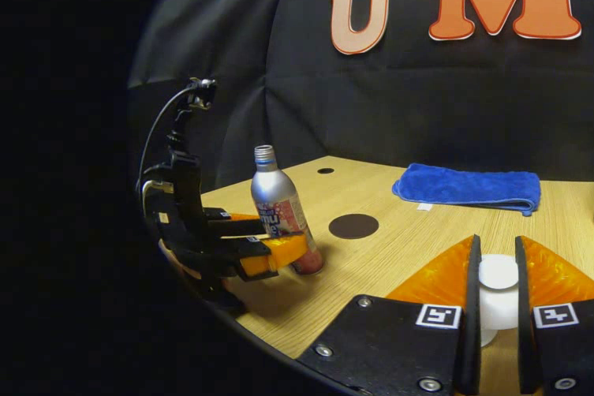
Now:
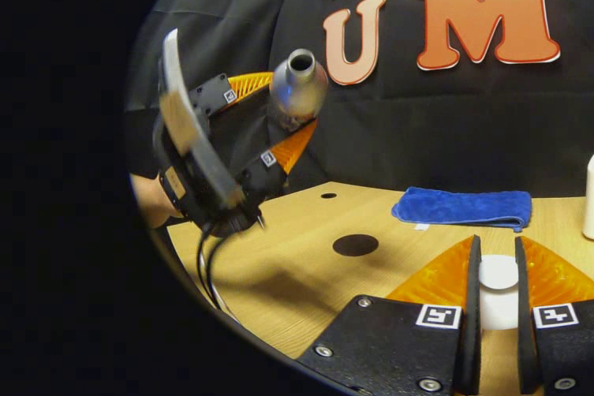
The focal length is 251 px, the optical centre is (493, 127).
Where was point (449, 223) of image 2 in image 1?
[454, 204]
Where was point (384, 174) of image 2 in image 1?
[385, 149]
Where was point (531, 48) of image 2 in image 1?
[551, 24]
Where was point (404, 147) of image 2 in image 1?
[408, 122]
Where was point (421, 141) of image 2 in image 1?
[427, 116]
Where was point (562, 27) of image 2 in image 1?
[584, 5]
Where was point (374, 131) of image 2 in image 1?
[377, 104]
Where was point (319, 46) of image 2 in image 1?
[325, 15]
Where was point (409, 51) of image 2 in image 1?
[421, 21]
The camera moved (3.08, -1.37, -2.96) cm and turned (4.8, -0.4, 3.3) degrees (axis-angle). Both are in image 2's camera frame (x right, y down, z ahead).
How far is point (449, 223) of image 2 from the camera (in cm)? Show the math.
Match in image 1: (454, 204)
Lens distortion: too large to triangulate
Depth by eye ≈ 52.6 cm
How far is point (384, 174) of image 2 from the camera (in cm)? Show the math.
Match in image 1: (385, 149)
Lens distortion: too large to triangulate
Depth by eye ≈ 72.9 cm
